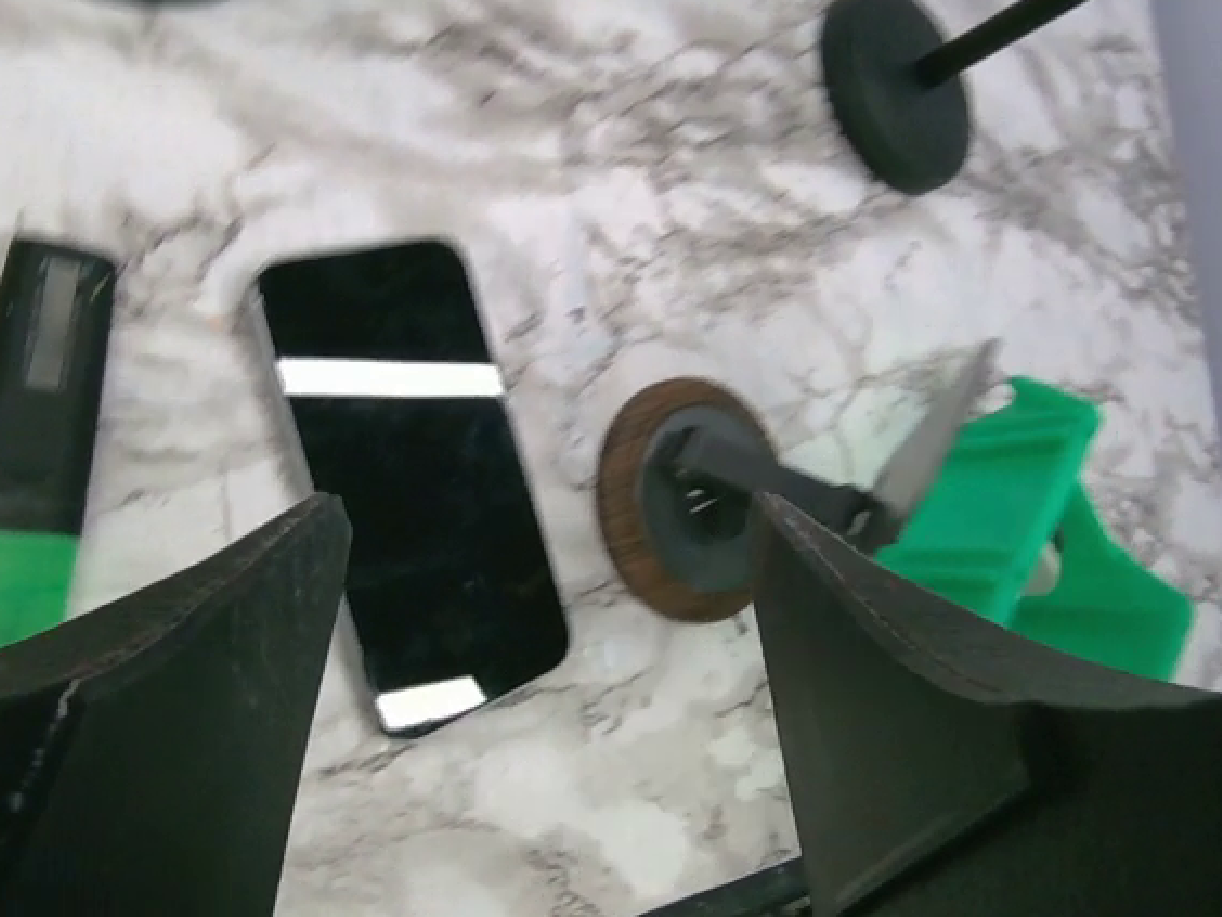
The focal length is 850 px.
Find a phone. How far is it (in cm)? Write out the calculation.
Pixel: (406, 484)
Opposite edges: (351, 251), (484, 702)
Span in pixels = sqrt((484 - 351)**2 + (702 - 251)**2) = 470 px
Actual span ~ 14.3 cm
Distance = focal length * actual span / span in pixels = 850 * 14.3 / 470 = 25.9 cm
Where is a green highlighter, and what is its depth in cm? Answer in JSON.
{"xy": [22, 451], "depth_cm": 19.7}
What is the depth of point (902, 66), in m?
0.430
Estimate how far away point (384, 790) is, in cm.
24.7
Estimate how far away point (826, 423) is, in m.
0.384
